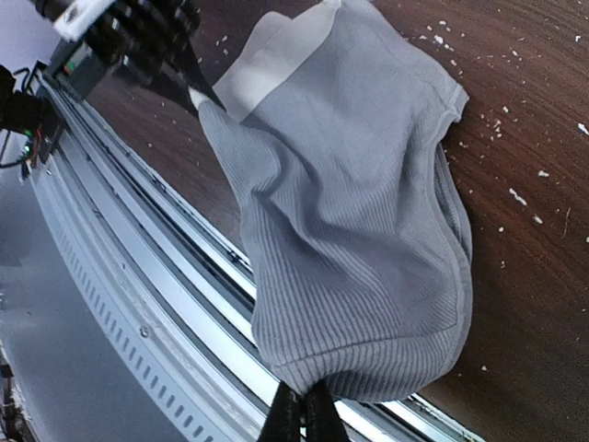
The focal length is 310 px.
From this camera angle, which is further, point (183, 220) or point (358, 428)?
point (183, 220)

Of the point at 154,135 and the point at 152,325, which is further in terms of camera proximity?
the point at 154,135

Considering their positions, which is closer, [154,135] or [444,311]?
[444,311]

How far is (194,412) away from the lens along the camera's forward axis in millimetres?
199

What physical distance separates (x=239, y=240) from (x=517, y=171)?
0.569 feet

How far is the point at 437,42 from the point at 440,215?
11.3 centimetres

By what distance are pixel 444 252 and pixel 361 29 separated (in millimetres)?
146

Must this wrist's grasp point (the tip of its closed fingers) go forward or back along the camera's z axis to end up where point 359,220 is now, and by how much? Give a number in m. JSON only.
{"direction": "forward", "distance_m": 0.059}

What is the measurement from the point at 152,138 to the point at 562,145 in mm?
302

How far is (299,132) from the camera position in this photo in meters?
0.182

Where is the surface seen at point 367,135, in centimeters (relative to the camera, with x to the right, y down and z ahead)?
(3.7, -4.4, 16.1)

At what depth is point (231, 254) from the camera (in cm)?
21.1

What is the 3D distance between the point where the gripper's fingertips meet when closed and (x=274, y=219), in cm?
8.6

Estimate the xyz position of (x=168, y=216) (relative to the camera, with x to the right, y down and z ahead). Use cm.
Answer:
(-10.4, -0.2, 23.7)

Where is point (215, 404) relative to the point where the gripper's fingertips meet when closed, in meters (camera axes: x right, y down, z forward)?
(-0.061, 0.079, 0.101)

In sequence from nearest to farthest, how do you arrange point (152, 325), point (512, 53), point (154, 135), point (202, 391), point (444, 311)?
point (444, 311)
point (512, 53)
point (202, 391)
point (152, 325)
point (154, 135)

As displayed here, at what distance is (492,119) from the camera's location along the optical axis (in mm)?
148

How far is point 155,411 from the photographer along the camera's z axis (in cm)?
21.6

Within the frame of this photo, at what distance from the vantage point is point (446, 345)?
11.5 centimetres

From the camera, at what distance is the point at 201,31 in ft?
0.793

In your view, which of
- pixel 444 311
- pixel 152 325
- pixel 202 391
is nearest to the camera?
pixel 444 311

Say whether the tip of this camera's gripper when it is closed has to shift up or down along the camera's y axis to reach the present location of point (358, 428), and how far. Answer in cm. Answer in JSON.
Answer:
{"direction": "down", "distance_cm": 7.2}

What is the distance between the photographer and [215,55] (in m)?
0.230

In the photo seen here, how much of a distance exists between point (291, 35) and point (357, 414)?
9.90 inches

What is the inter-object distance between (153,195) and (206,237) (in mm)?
67

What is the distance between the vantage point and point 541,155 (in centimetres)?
13.5

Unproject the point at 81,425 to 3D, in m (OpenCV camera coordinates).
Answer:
(-0.273, 0.261, 0.267)
